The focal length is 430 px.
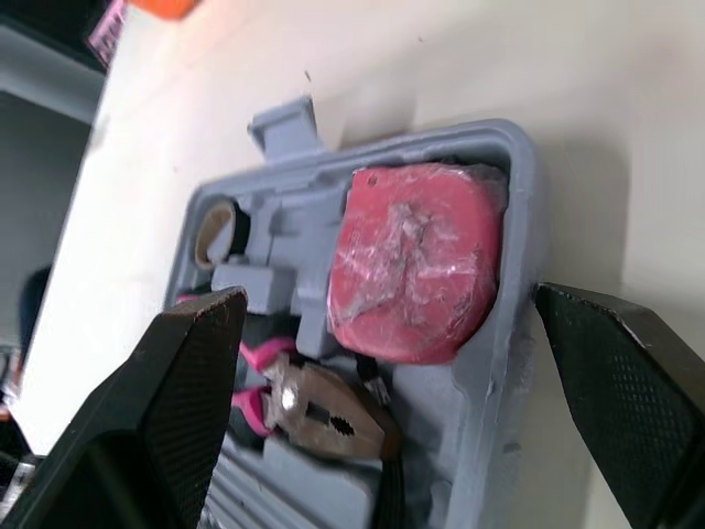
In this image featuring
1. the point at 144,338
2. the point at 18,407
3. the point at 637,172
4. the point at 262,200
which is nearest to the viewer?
the point at 144,338

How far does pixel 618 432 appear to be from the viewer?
0.071 metres

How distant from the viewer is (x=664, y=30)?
0.333 feet

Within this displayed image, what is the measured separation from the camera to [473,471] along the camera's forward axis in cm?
9.7

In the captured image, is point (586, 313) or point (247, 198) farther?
point (247, 198)

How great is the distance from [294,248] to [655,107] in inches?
5.03

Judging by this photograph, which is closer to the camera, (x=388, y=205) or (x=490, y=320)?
(x=490, y=320)

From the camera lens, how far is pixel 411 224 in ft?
0.390

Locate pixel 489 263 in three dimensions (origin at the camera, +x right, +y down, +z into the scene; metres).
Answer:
(0.032, 0.000, 0.101)

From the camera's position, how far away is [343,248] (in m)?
0.137

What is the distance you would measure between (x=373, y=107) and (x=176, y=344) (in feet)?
0.443

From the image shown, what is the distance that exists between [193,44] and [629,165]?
441 millimetres

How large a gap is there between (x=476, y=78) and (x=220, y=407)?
4.77 inches

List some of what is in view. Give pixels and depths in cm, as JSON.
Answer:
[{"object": "pink tape measure", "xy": [413, 265], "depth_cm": 11.5}]

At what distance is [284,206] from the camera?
0.641ft

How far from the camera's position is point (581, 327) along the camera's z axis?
3.27 inches

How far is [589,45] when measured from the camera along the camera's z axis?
4.42 inches

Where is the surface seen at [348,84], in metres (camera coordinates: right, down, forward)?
(-0.003, -0.080, 0.193)
